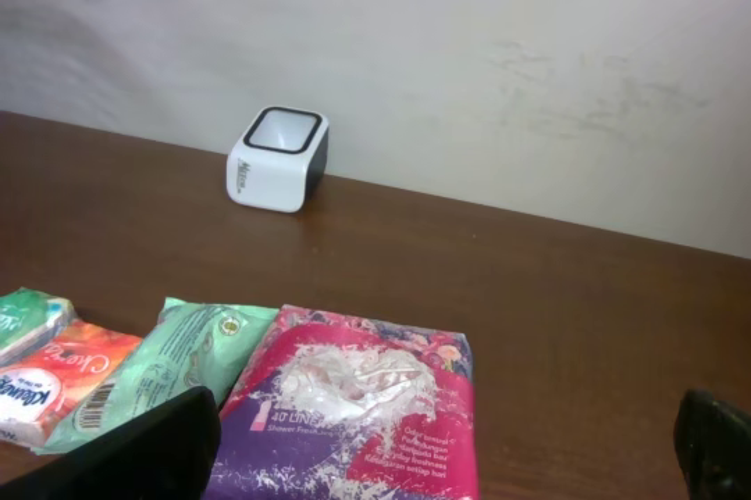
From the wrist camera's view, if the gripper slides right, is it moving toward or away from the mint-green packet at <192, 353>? away from
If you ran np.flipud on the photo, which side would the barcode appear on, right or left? left
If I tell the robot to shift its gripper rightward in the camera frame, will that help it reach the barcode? no
